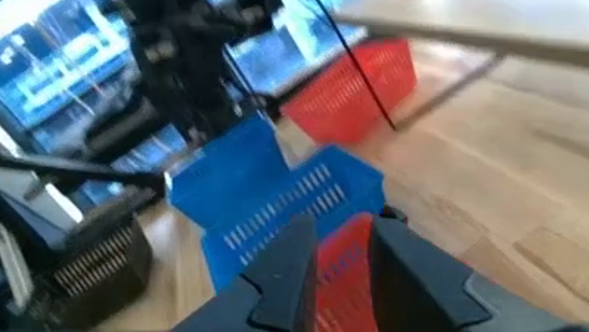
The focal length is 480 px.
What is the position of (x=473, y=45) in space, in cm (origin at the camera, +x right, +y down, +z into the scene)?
(9.8, -6.7, 26.0)

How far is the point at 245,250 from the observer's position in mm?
455

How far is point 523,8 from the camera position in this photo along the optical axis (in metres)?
0.244

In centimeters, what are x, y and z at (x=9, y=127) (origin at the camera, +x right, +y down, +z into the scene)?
(-142.8, -19.3, 238.4)

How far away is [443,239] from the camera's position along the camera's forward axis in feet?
1.169

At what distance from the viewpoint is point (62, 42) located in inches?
92.05

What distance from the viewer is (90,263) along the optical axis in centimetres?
65.1

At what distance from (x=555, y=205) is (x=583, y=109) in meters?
0.111

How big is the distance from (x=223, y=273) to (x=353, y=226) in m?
0.133

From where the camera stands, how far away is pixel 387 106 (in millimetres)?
562

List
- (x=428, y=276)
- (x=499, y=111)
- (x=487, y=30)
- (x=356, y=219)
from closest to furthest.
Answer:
(x=428, y=276) → (x=487, y=30) → (x=356, y=219) → (x=499, y=111)

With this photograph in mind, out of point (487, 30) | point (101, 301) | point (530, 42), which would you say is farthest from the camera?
point (101, 301)

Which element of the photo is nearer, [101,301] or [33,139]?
[101,301]

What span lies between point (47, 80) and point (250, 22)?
2.186m

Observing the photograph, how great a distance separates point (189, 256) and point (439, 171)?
29.0cm

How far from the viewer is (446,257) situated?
0.082 m

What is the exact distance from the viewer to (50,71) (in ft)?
7.773

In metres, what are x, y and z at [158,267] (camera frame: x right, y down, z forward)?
(-0.159, 0.119, 0.564)

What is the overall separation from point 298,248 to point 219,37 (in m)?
0.529

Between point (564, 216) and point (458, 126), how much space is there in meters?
0.161

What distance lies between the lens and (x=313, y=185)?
0.460 meters

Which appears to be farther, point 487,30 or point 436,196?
point 436,196

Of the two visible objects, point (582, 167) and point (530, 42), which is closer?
point (530, 42)
